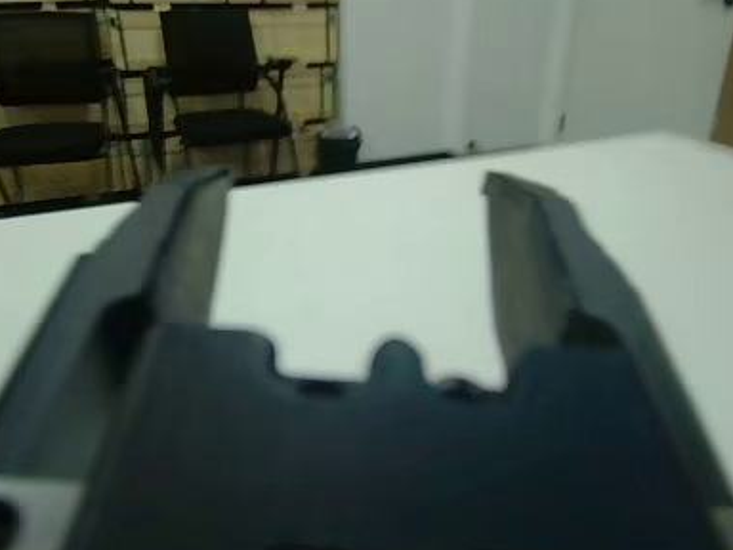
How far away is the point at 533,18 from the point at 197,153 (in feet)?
5.732

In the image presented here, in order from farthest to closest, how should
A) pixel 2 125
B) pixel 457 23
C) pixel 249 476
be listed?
1. pixel 457 23
2. pixel 2 125
3. pixel 249 476

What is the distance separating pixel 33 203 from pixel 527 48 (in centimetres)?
245.0

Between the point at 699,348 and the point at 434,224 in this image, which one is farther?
the point at 434,224

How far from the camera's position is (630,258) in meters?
0.508

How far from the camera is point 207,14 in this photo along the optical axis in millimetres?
2244

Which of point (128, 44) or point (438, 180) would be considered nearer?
point (438, 180)

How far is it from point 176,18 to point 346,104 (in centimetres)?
83.5

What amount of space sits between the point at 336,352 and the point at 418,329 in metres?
0.063

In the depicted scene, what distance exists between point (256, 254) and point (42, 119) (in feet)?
7.360

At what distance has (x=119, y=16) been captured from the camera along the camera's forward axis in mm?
2260

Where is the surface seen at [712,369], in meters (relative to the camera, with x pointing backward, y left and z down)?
(-0.371, -0.221, 0.060)

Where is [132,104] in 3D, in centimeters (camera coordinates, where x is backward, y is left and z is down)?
(-242.8, 103.9, -75.9)

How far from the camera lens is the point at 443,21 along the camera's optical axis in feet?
8.458

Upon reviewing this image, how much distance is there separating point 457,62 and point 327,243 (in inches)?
95.69

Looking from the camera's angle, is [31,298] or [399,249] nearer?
[31,298]

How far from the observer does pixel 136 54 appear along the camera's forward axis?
2.354 m

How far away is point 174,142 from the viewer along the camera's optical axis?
8.086 ft

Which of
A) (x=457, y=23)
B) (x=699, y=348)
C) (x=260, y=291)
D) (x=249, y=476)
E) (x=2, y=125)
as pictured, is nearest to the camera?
(x=249, y=476)

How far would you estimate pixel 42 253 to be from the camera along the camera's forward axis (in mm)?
499

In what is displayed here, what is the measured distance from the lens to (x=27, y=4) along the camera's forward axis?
2.341 meters

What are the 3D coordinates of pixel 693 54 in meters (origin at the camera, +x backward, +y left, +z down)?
(-2.303, -1.356, -0.914)

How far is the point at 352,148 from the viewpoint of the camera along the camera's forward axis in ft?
8.422
